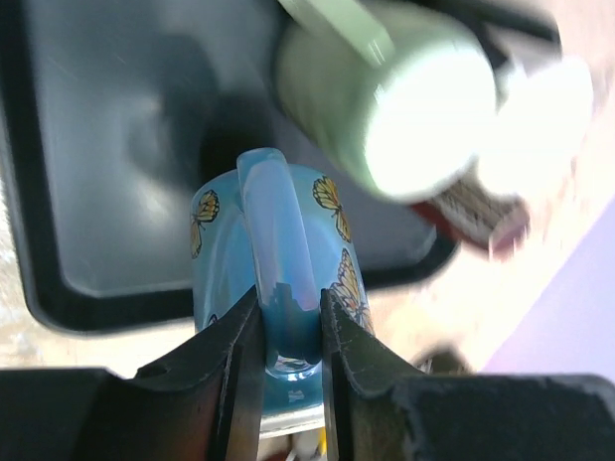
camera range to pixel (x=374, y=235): 34.4 centimeters
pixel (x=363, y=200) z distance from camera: 31.3 centimeters
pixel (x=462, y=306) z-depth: 50.4 centimeters
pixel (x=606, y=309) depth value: 52.3 centimeters
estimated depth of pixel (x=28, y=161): 18.8 centimeters
